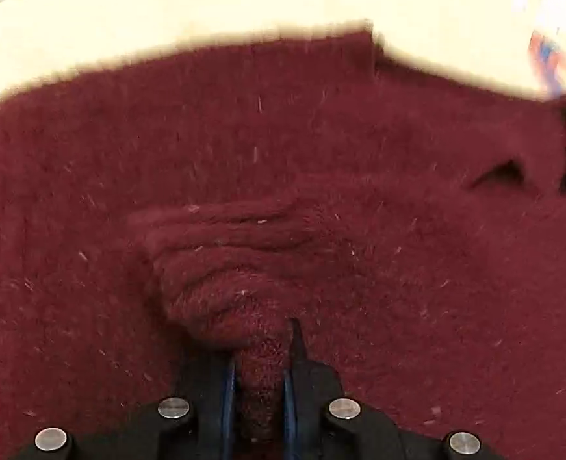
What is the distance between the camera and the spot at pixel 196,421 (cm)?
7 cm.
What's the length of the vector from the spot at pixel 2,164 to the spot at pixel 122,271 (cm)?
7 cm.
Please tell me the depth of the spot at pixel 43,126 as seen from the camera. Give it in cm.
13 cm.
Estimate, in the real 3D scene, the distance from the spot at pixel 160,229 to the spot at pixel 43,126. Give it in cm.
7 cm.
how far past the spot at pixel 2,164 is the spot at pixel 308,106, depth-wise
Give it in cm.
3 cm.
